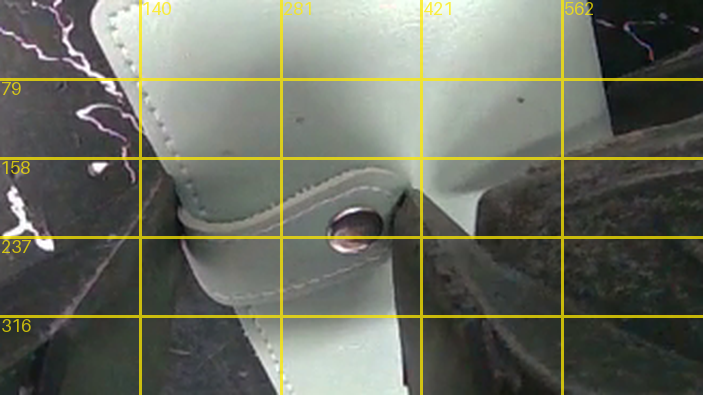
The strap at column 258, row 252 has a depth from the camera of 146 mm.
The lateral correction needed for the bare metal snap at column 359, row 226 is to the right.
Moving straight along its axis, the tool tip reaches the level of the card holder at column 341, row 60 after 10 mm.
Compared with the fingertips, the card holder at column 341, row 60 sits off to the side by 9 mm right.
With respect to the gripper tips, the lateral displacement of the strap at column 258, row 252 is 5 mm left.
